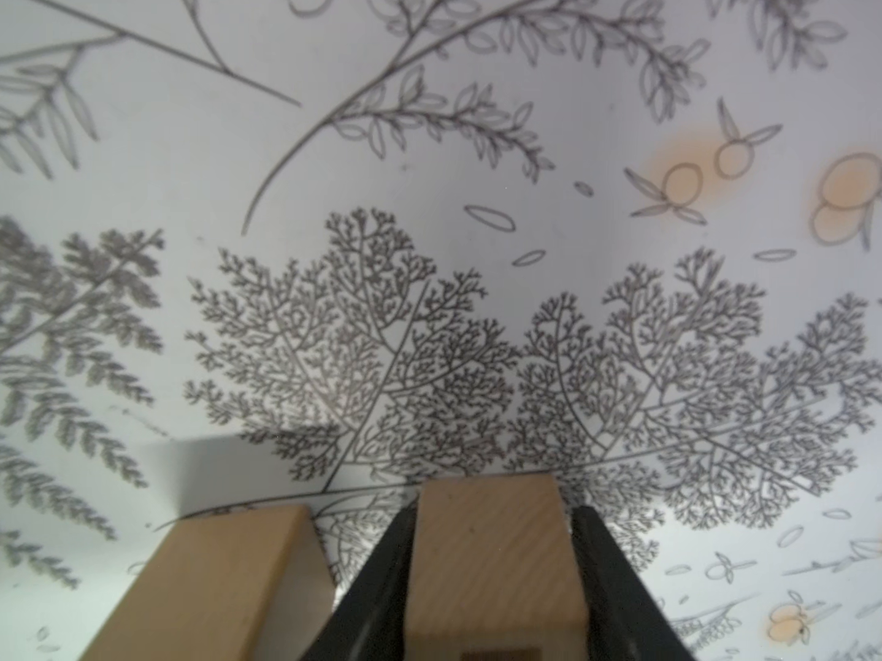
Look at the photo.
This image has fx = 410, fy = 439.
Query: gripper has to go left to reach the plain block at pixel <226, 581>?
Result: Yes.
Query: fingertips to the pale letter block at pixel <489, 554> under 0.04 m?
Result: Yes.
